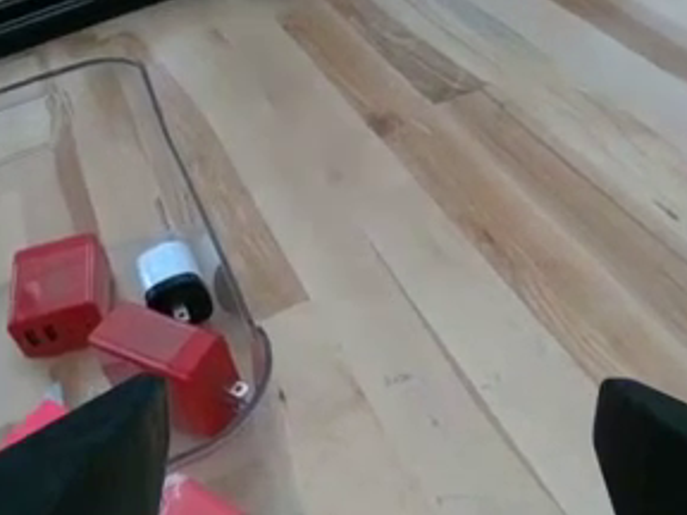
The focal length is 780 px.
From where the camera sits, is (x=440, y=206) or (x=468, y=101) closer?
(x=440, y=206)

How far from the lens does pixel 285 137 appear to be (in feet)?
1.633

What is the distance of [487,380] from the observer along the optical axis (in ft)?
1.105

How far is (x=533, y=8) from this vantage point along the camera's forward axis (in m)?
0.564

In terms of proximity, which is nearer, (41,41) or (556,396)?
(556,396)

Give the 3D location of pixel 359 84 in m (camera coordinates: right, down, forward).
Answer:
(0.010, -0.117, 0.528)

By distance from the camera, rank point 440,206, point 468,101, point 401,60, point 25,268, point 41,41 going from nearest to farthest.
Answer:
point 25,268
point 440,206
point 468,101
point 401,60
point 41,41

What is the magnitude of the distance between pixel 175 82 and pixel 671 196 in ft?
1.155

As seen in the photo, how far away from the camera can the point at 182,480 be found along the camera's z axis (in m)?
0.286

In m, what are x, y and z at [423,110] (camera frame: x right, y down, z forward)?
(0.050, -0.092, 0.493)

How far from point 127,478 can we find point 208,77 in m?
0.513

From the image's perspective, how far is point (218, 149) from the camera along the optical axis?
0.498 m

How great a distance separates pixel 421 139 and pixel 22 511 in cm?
42.4

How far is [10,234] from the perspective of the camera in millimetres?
468

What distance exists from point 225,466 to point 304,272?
11.6 cm

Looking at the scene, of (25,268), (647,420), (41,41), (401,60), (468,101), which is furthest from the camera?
(41,41)

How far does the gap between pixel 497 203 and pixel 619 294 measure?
8.7cm

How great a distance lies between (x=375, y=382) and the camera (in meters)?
0.346

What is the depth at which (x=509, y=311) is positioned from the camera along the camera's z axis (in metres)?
0.364

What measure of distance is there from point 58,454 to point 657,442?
0.067m

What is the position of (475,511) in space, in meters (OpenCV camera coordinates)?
(0.050, 0.097, 0.294)

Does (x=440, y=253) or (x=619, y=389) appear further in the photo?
(x=440, y=253)

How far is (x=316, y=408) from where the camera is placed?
0.339 m
